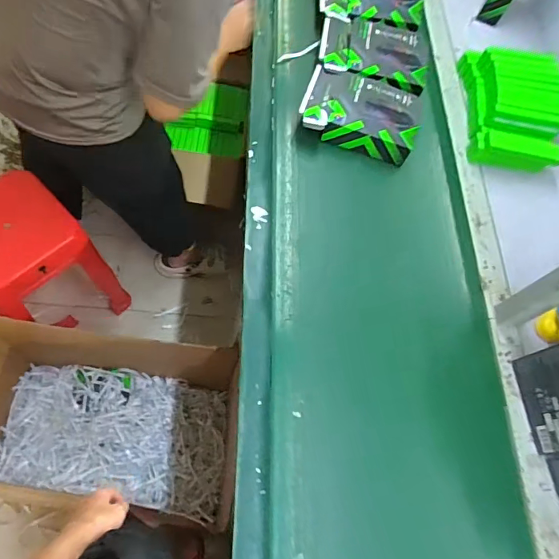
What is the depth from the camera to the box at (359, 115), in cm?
96.2
